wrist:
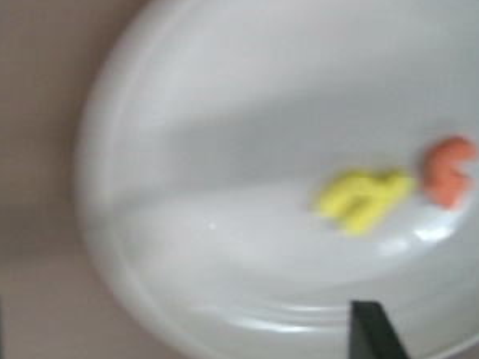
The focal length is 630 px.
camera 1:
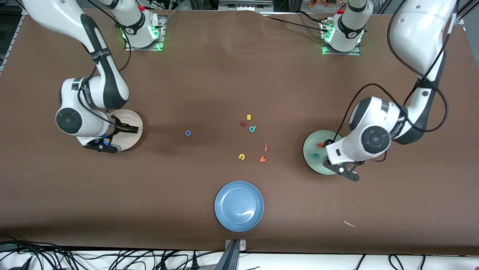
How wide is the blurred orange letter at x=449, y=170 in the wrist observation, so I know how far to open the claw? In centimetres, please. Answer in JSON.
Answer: {"estimate_cm": 2.1}
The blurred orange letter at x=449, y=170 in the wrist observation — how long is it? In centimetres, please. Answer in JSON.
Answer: {"estimate_cm": 2.9}
